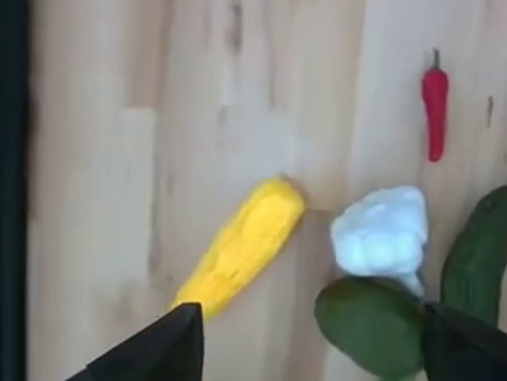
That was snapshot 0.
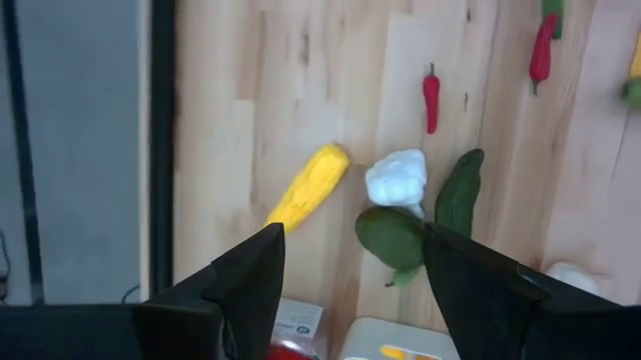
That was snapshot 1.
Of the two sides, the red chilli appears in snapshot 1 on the right.
